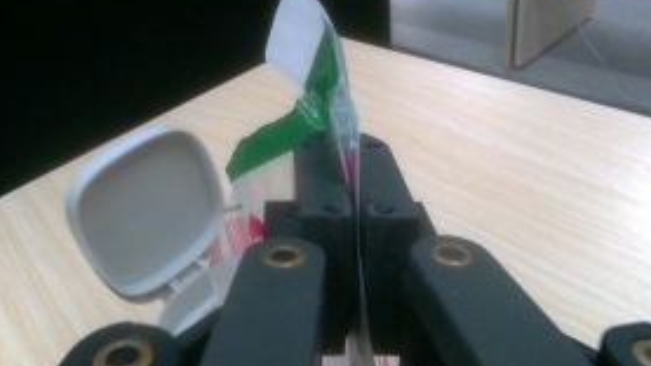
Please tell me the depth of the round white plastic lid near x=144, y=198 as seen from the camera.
244 mm

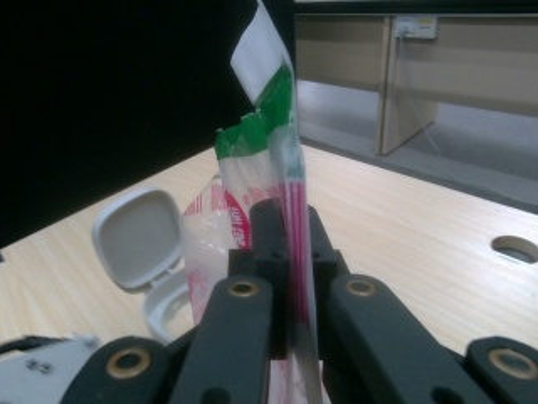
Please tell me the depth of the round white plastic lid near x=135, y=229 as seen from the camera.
293 mm

